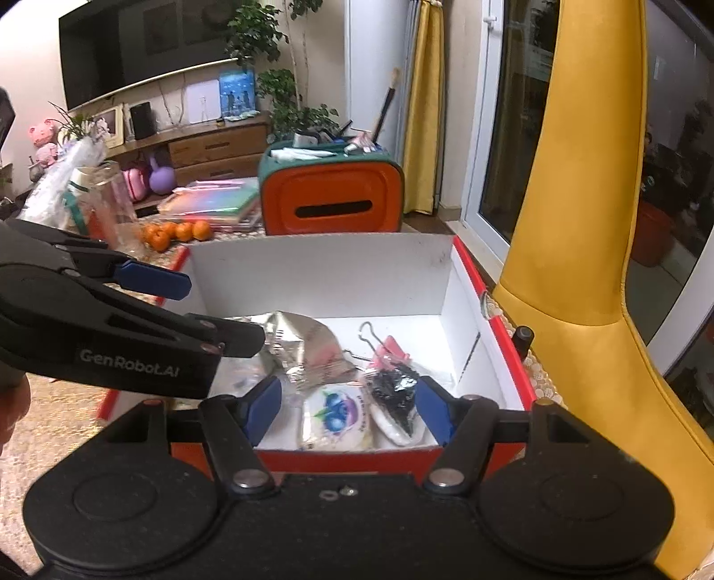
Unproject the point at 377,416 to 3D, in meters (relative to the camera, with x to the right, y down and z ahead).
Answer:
(0.022, 0.087, 0.251)

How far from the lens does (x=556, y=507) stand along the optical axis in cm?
4.2

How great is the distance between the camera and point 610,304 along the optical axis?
1.049 feet

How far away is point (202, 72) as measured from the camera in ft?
4.548

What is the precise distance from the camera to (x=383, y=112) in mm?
426

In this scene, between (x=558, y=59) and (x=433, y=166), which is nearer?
(x=558, y=59)

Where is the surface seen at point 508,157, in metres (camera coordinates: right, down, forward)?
(0.760, -0.703, 1.351)

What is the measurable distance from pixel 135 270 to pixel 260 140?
1.505 metres

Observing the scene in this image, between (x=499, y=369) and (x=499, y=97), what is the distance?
1.355 metres

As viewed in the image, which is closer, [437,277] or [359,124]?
[437,277]

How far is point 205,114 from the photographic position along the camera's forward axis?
5.080 feet

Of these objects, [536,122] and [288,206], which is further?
[536,122]

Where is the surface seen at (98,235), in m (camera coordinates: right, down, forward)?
(-0.407, -0.112, 0.418)

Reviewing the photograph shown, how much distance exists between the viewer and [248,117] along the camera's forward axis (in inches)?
58.31

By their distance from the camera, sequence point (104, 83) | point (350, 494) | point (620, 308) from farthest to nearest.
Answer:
1. point (104, 83)
2. point (620, 308)
3. point (350, 494)

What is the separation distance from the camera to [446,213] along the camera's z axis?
1565mm

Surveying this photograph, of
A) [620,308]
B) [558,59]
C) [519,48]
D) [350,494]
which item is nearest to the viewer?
[350,494]

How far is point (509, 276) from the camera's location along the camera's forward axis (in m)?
0.418

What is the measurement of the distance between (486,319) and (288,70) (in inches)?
67.39

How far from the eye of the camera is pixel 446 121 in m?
1.337

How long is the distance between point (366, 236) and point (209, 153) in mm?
1462

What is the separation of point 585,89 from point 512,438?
36.4cm

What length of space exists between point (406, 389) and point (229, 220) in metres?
0.429
